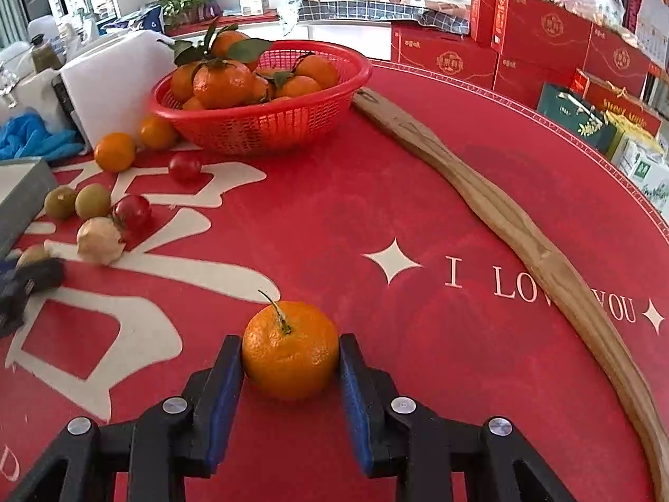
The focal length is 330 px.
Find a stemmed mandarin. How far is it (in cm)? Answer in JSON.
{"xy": [290, 356], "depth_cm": 9.9}
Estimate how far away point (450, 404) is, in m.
0.11
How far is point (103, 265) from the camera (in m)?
0.17
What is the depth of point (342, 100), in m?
0.19
